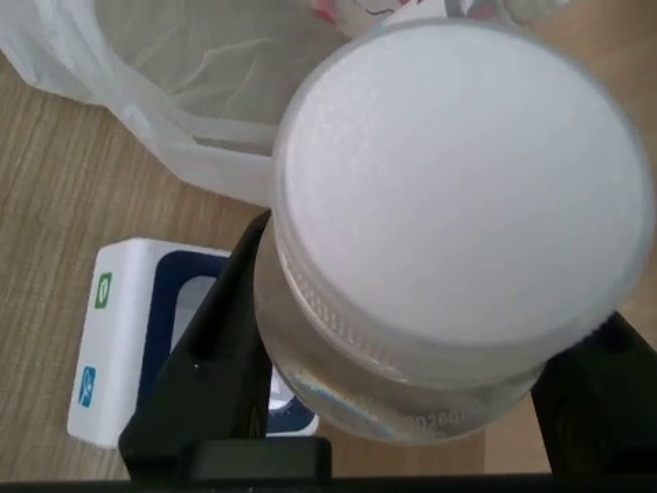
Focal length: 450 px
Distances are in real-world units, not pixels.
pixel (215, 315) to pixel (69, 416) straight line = 19 cm
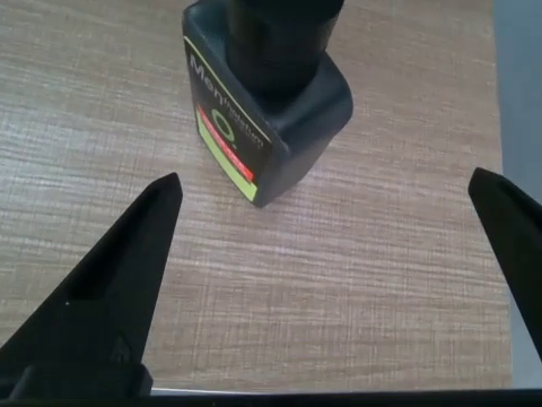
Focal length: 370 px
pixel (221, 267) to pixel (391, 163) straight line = 13 cm
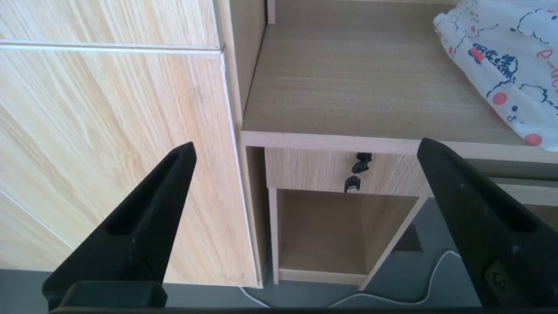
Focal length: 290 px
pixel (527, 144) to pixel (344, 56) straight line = 30 cm
